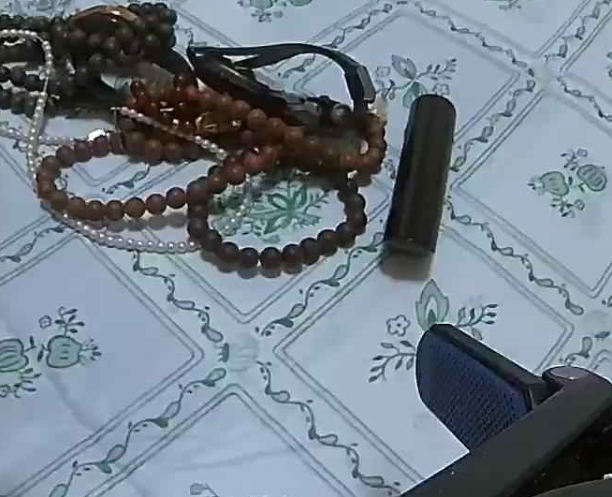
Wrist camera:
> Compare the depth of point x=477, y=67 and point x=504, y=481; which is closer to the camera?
point x=504, y=481
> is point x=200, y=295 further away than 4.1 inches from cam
yes
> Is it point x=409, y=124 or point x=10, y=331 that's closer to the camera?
point x=10, y=331
